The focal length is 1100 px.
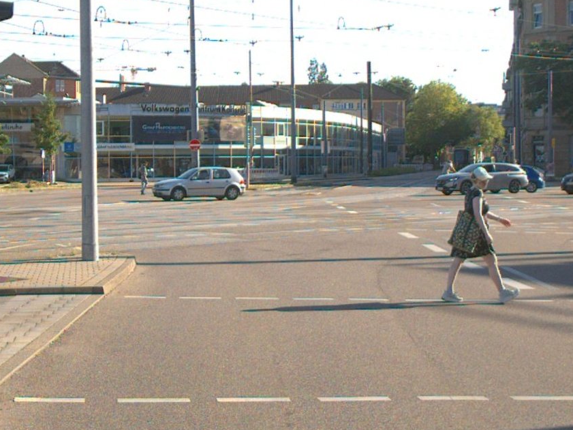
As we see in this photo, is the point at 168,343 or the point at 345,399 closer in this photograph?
the point at 345,399

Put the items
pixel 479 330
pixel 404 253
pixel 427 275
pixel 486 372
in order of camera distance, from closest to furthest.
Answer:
1. pixel 486 372
2. pixel 479 330
3. pixel 427 275
4. pixel 404 253

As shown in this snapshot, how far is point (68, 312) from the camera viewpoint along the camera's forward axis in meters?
11.4

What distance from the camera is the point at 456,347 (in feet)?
32.9

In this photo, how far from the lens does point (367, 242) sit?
22.5 m

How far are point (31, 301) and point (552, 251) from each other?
12.2m

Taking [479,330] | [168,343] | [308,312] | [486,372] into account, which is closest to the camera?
[486,372]

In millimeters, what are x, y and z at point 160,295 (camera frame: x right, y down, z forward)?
(-1537, 935, 13369)

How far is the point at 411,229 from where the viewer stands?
86.1 ft

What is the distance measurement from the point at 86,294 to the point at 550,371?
19.8ft

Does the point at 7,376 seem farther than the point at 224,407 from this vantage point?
Yes

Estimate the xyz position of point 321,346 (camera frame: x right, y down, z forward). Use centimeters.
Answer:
(30, 110, 977)

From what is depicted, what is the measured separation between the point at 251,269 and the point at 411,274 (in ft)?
7.99

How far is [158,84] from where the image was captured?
58.1 m

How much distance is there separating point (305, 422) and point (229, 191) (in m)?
41.9

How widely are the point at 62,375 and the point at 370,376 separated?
2.31 metres

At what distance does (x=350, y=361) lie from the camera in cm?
901

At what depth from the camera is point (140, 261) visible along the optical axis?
17.6 m

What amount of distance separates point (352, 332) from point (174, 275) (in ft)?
18.1

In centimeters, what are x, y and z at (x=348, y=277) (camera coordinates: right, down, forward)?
(89, 85, 1618)

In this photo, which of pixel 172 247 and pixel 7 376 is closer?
pixel 7 376

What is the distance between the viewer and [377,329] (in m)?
10.8

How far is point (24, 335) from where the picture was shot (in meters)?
9.86
